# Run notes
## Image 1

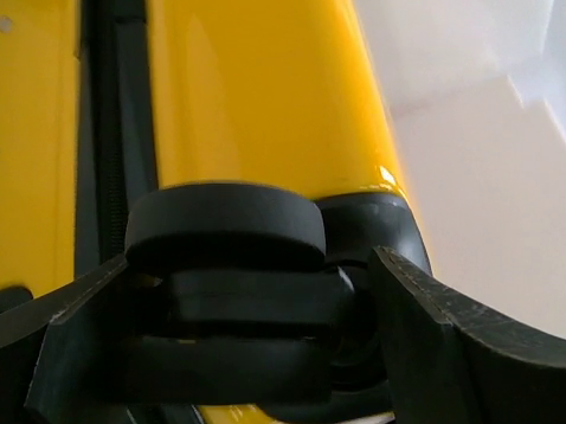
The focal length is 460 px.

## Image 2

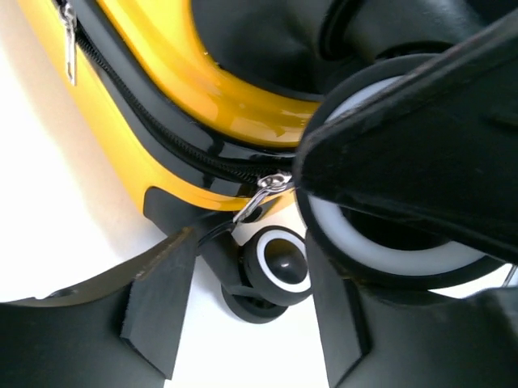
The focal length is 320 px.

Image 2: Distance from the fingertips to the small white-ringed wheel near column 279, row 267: 4.8 centimeters.
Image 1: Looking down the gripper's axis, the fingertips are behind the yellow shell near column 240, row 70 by 11.3 centimeters.
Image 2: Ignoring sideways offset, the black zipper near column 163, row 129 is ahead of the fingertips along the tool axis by 2.6 centimeters.
